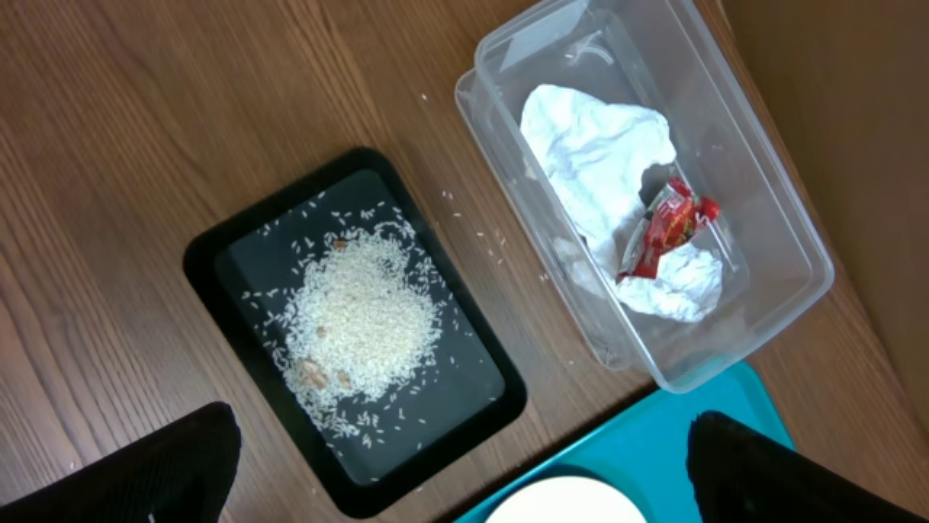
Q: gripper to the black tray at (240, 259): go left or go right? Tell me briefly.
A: From what I can see, left.
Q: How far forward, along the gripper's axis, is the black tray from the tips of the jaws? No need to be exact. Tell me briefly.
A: 297 mm.
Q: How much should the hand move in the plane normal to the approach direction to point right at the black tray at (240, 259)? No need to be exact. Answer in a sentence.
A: The gripper should go 198 mm left and 104 mm down.
